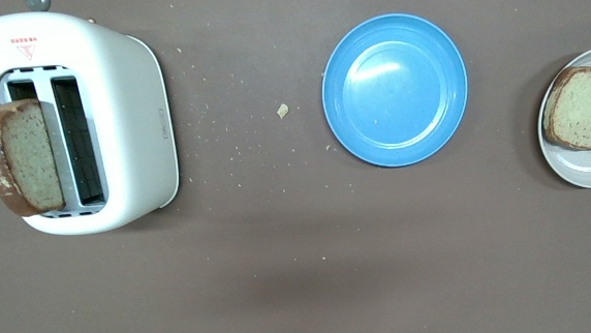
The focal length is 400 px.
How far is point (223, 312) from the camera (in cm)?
63.3
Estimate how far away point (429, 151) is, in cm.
57.0
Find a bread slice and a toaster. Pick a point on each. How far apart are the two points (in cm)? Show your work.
Bread slice: pixel (31, 190), depth ≈ 37.1 cm
Toaster: pixel (95, 79), depth ≈ 39.2 cm
Offset across the image ≈ 12.1 cm
Depth offset = 39.2 − 37.1 = 2.1 cm
Straight-line distance = √(offset across the image² + depth offset²) = √(12.1² + 2.1²) = 12.3 cm
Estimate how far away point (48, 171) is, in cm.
39.8
